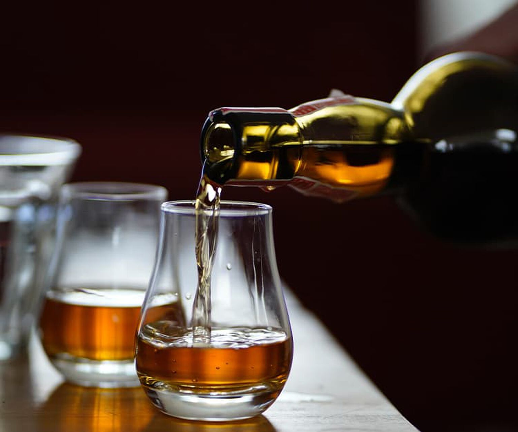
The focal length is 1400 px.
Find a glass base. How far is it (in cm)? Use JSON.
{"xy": [213, 403], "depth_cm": 57.2}
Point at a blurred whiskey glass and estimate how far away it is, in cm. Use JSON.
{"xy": [100, 280], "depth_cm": 64.5}
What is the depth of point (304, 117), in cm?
62.3
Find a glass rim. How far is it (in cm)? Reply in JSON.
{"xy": [224, 208], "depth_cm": 60.0}
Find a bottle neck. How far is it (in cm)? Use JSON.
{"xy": [251, 145], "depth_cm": 57.7}
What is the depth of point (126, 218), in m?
0.648
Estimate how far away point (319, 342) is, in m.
0.734
